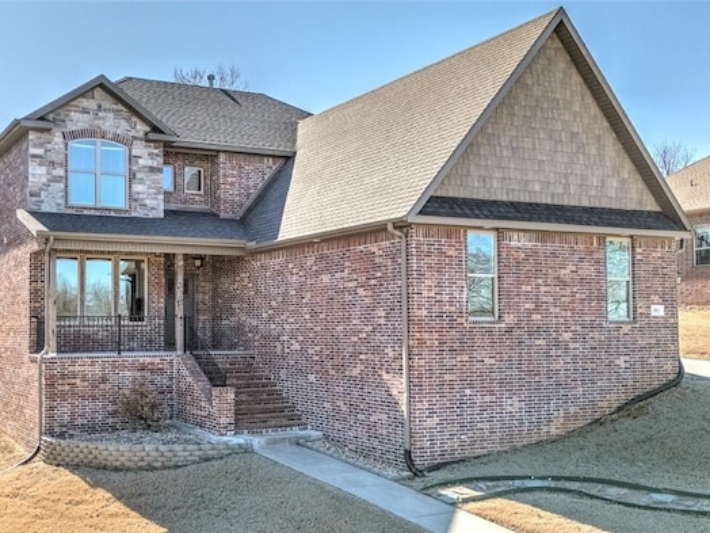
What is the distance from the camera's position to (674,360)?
52.1 ft

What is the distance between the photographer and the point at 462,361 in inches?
532

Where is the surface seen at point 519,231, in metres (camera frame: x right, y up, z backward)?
(2.83, 0.61, -14.25)

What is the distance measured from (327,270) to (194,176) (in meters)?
6.13

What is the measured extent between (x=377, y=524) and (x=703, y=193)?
22.0 m

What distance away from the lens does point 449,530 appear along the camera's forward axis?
983cm

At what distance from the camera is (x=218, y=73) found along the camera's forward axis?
4816 centimetres

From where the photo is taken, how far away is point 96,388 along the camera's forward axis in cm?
1567

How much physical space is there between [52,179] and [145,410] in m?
5.36

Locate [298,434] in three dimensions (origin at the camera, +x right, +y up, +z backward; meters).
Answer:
(-1.02, -3.05, -14.93)

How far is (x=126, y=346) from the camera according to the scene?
17.8m

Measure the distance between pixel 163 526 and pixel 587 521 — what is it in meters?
5.38

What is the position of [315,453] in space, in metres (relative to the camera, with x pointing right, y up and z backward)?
(-0.69, -3.22, -14.14)

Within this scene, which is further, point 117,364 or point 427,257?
point 117,364

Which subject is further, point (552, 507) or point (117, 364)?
point (117, 364)

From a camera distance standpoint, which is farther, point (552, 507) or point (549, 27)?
point (549, 27)

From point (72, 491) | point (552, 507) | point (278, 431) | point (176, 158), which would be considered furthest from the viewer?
point (176, 158)

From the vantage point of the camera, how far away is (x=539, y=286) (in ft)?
47.2

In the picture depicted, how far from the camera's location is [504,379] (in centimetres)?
1388

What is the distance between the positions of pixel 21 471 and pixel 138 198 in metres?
6.41

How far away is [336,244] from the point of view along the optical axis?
14919 mm

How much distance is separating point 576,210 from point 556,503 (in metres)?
6.06

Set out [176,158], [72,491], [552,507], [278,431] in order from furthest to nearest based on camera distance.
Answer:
[176,158], [278,431], [72,491], [552,507]
